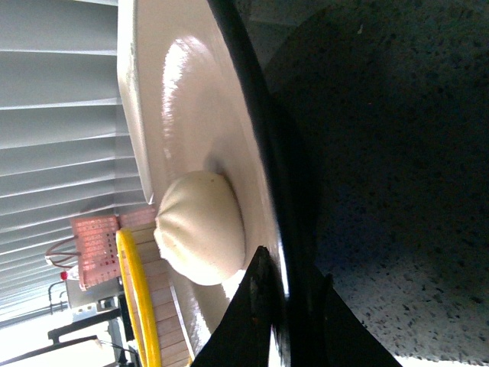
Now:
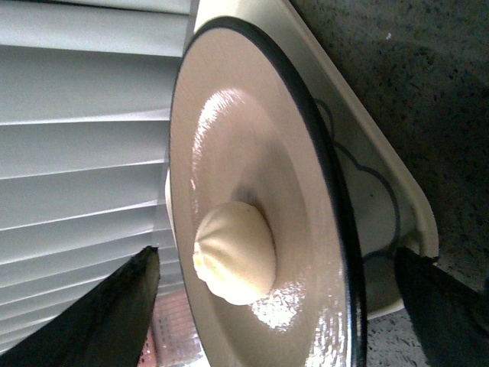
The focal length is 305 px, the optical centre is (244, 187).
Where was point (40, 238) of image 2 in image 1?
[5, 129]
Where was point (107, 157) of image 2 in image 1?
[62, 40]
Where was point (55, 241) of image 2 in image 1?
[21, 134]
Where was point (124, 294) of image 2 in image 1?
on the gripper
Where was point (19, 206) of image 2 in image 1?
out of view
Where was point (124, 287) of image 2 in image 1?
on the gripper
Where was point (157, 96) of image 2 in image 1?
out of view
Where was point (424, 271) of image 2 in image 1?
on the gripper
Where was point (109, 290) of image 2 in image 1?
on the gripper
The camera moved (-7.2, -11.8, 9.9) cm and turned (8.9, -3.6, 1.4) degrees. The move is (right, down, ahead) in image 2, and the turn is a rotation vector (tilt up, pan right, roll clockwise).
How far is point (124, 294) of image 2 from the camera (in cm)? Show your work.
Same point in image 1: it moves with the camera, so can't triangulate
Depth ≈ 7.5 cm
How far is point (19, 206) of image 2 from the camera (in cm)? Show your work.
Same point in image 1: out of view, so can't triangulate
Depth ≈ 52.6 cm
